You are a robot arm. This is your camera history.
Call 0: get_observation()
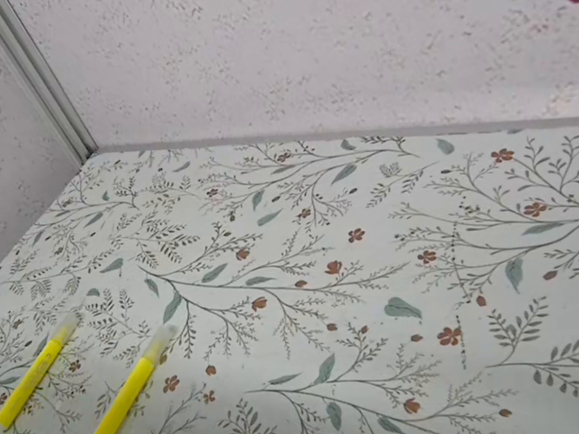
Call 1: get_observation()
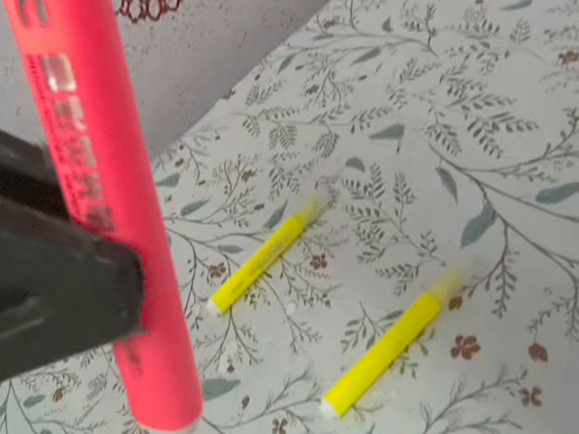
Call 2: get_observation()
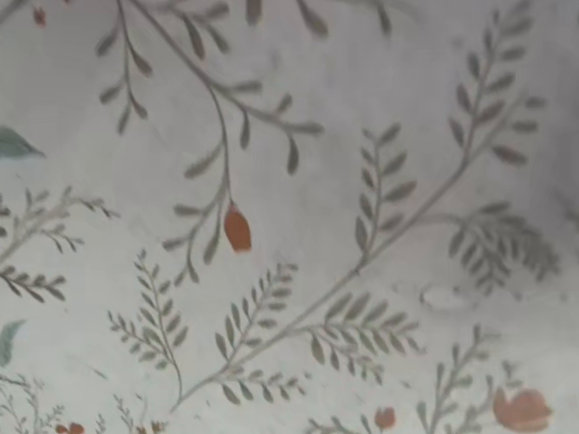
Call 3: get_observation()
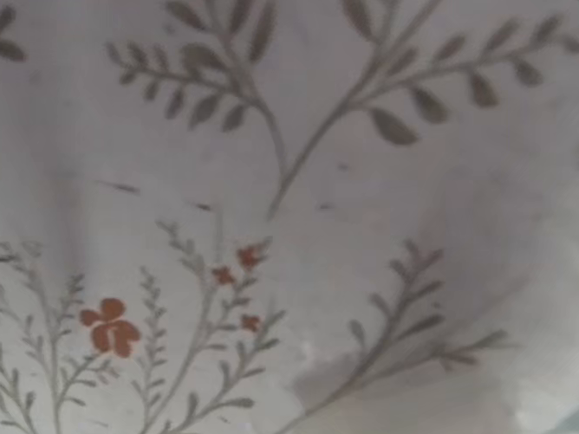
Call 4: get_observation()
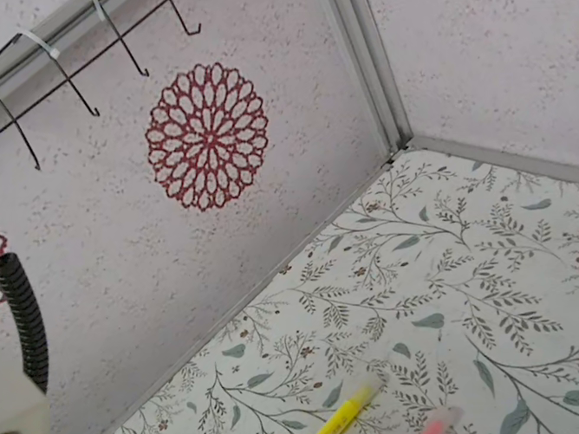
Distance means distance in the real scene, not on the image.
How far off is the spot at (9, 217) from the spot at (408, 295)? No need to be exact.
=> 44cm.
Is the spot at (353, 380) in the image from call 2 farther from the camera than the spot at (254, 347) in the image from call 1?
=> No.
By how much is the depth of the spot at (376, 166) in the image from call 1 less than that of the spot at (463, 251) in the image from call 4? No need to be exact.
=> 14cm.
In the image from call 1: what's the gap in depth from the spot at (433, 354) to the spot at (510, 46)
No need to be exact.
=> 16cm.
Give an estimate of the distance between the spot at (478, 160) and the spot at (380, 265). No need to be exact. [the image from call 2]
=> 3cm.
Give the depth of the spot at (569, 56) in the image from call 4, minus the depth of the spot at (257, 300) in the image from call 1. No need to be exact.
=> 17cm.
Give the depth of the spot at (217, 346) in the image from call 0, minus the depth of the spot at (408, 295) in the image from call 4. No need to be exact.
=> -11cm.
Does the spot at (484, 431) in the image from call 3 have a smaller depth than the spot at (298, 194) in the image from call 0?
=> Yes.
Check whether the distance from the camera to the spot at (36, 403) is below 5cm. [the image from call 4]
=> No.
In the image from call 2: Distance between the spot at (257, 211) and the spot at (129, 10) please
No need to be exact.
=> 6cm.
